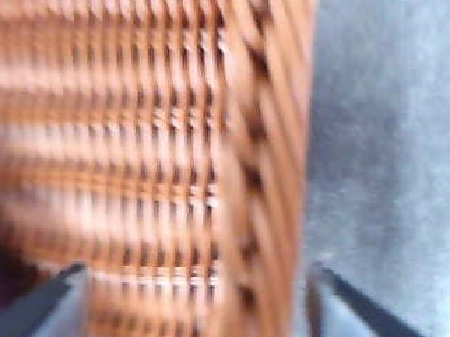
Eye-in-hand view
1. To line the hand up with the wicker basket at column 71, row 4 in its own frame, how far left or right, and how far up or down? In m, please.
left: 0.043 / up: 0.045
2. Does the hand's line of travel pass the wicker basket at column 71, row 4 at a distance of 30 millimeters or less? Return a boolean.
false
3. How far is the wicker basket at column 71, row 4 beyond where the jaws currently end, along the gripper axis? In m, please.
0.097
